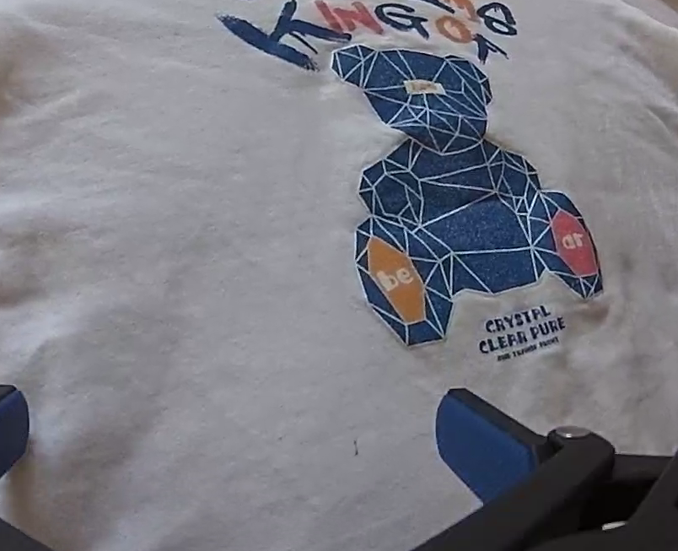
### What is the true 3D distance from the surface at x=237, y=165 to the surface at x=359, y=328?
I'd say 0.064 m.

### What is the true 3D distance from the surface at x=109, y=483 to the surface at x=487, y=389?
I'd say 0.118 m.

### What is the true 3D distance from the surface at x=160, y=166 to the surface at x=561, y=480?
I'd say 0.149 m.

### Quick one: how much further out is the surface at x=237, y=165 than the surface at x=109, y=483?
The surface at x=237, y=165 sits 0.053 m further back.

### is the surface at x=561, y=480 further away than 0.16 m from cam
No

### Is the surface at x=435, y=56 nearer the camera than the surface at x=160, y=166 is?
No

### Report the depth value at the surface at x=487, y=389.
0.196 m or so.

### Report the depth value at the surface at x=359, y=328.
It's about 0.187 m away.

